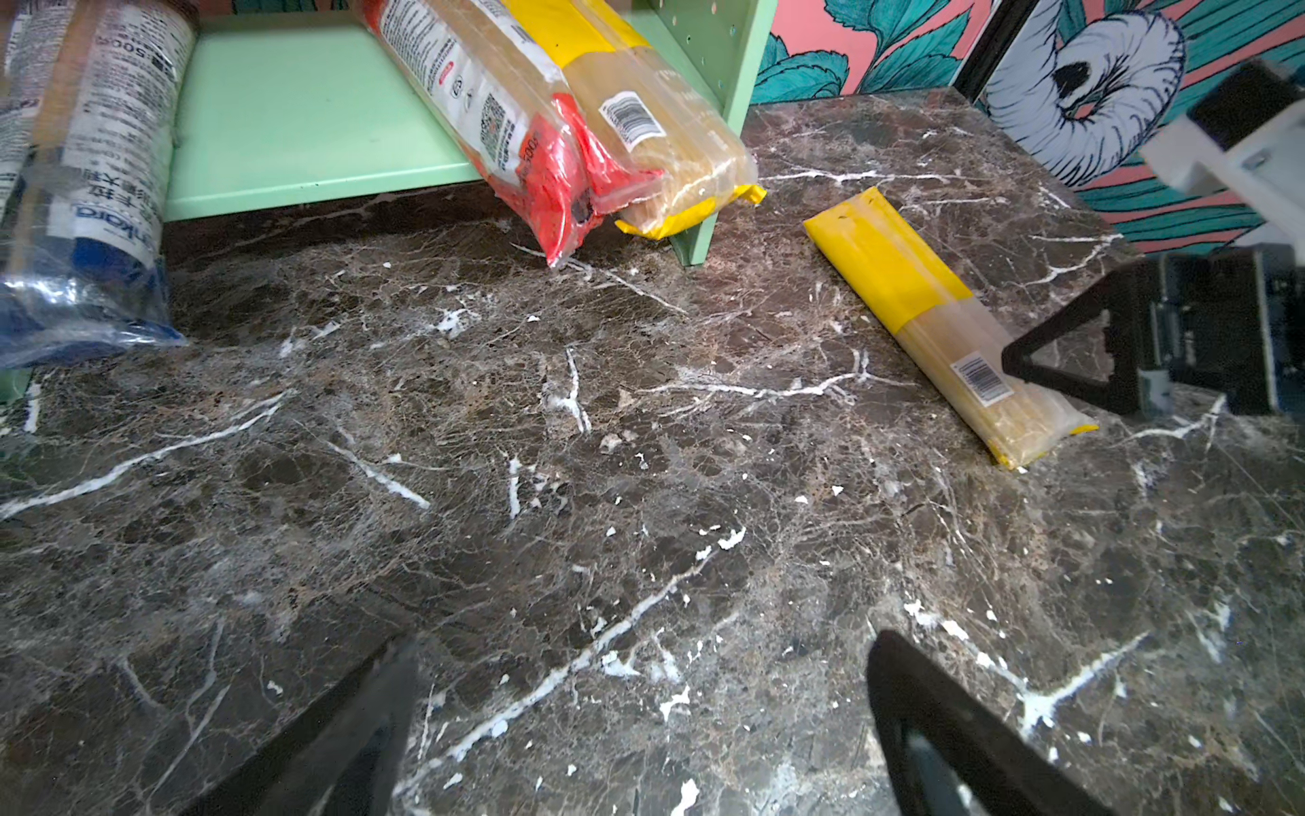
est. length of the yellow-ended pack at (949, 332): 254 mm.
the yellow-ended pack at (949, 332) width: 73 mm.
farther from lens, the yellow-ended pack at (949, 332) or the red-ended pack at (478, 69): The yellow-ended pack.
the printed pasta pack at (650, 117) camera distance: 243 mm.
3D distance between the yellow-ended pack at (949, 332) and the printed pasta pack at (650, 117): 286 mm.
